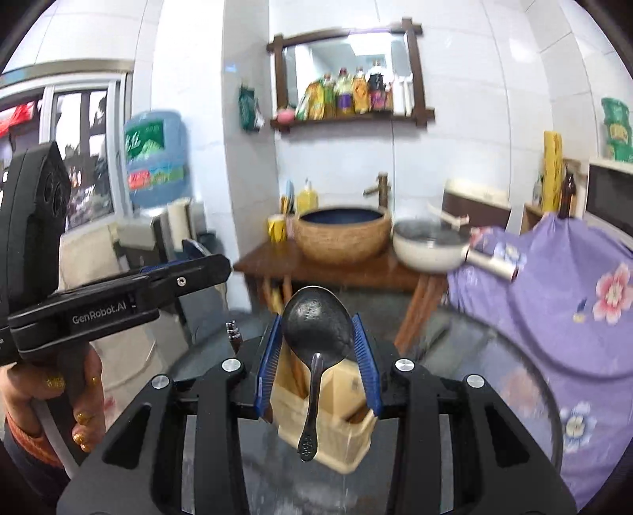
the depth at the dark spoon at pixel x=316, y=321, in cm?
Approximately 11.7 centimeters.

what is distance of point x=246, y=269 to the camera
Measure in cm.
Approximately 92.7 centimeters.

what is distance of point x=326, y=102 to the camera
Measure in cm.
Approximately 93.4 centimeters.

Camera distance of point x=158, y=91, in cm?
Approximately 81.2 centimeters.

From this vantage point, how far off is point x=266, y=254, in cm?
Approximately 101.0 centimeters.

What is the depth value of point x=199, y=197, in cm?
Approximately 94.5 centimeters.

